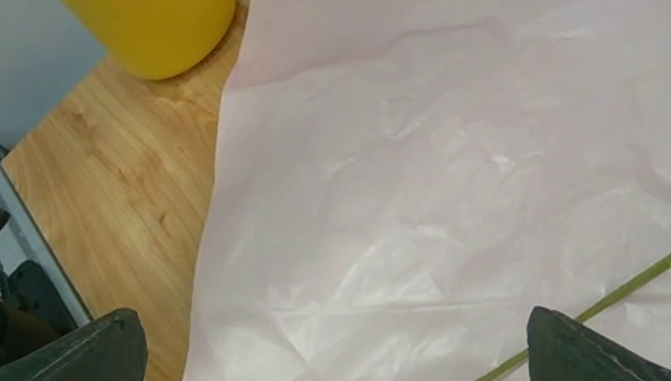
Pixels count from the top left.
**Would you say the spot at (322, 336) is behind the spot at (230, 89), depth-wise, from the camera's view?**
No.

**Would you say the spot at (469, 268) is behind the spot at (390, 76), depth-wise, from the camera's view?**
No.

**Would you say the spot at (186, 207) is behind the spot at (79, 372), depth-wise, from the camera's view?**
Yes.

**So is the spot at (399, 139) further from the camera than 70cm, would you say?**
No.

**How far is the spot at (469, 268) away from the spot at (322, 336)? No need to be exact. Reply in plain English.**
Approximately 10cm.

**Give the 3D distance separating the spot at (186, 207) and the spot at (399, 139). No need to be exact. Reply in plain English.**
Close to 17cm.

